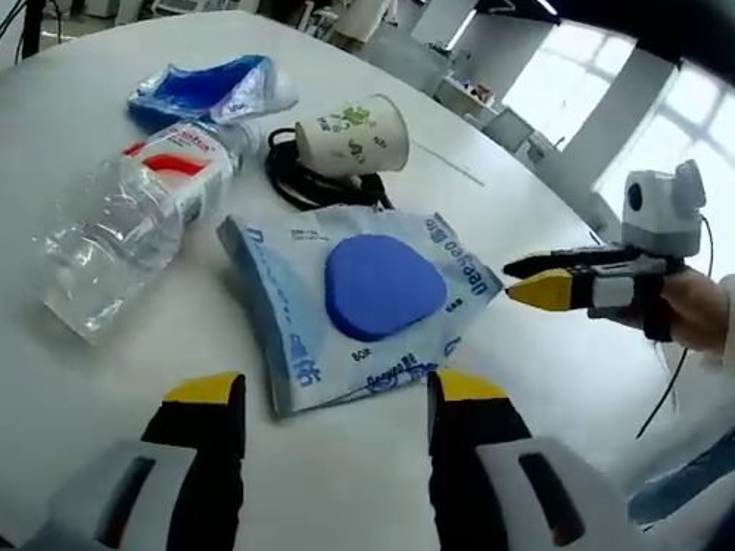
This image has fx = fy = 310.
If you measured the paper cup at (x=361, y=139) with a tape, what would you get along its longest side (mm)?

~86 millimetres

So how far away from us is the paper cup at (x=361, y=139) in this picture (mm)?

~231 millimetres

